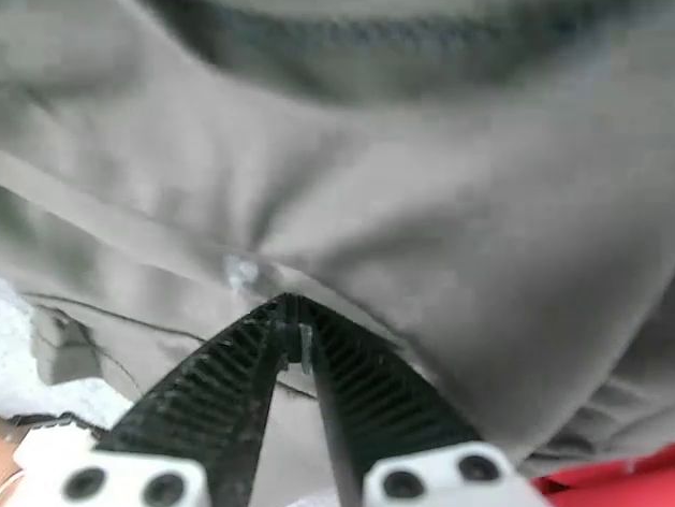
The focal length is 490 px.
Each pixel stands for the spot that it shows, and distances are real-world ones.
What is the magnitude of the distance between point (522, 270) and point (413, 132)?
0.123ft

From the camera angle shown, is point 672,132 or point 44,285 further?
point 44,285

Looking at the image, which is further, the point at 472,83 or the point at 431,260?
the point at 431,260

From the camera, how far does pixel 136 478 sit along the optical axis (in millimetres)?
72

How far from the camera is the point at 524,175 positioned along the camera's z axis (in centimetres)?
8.9

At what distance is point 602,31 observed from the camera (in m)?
0.070

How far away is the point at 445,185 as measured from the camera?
94 millimetres

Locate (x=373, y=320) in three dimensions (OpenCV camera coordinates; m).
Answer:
(0.009, 0.017, 0.126)

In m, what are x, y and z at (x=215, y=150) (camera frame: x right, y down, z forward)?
(-0.027, -0.022, 0.106)

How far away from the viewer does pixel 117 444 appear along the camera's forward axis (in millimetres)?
83

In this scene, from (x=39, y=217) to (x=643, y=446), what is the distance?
180 millimetres

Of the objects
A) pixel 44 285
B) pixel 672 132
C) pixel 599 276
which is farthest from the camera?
pixel 44 285

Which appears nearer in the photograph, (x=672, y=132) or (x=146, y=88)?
(x=672, y=132)

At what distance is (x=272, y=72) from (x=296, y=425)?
11.7 cm

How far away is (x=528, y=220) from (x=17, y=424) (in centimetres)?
29.4

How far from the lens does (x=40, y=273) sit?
147 mm

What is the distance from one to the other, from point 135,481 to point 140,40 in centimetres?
7.8

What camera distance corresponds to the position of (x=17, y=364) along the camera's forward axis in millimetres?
211

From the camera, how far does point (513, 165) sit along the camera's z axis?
8.8 centimetres

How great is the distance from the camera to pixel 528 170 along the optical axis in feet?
0.288

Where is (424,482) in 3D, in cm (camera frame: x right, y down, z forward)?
(1.3, 3.4, 7.4)

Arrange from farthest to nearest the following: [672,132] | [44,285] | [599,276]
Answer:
[44,285], [599,276], [672,132]

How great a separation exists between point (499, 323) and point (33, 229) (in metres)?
0.133
